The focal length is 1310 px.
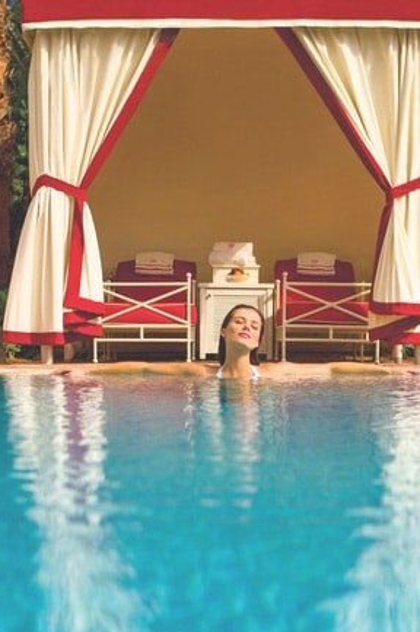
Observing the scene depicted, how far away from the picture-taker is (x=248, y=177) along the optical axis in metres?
14.5

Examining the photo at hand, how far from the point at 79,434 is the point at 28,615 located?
10.3 feet

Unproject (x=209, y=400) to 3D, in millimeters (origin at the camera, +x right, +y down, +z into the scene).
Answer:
(-4, 483, 7473)

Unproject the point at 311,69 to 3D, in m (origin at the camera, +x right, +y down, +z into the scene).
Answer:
(0.84, -2.03, 11.06)

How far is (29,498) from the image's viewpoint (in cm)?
376

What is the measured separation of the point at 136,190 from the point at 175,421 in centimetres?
859

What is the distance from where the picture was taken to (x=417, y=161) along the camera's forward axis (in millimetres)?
10921

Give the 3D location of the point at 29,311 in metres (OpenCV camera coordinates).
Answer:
(-1.46, -0.03, 10.73)

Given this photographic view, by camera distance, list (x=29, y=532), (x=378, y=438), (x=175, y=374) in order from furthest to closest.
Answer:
(x=175, y=374)
(x=378, y=438)
(x=29, y=532)

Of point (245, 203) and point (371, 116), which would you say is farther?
point (245, 203)

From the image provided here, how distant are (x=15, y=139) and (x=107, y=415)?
11.1 meters

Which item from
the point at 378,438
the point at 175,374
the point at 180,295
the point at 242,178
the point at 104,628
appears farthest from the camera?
the point at 242,178

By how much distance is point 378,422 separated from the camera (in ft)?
20.0

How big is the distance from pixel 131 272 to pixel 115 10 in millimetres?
3505

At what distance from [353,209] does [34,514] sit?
11.2 m

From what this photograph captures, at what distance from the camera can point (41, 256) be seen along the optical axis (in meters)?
10.8

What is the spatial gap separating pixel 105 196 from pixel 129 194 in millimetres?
256

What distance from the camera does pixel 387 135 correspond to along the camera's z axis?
1103 cm

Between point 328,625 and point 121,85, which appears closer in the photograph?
point 328,625

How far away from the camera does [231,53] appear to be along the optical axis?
45.0ft

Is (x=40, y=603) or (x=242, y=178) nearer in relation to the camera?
(x=40, y=603)

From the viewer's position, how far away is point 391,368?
10600mm

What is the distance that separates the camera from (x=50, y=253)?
35.2ft
